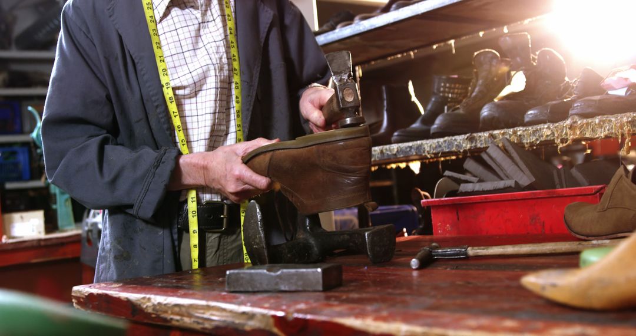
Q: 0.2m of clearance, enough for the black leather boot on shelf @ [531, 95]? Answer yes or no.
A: Yes
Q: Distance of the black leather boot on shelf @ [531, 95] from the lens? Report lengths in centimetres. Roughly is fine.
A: ~224cm
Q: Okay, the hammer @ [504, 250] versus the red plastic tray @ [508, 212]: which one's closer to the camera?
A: The hammer
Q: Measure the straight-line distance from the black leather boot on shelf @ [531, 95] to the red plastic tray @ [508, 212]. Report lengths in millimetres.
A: ~518mm
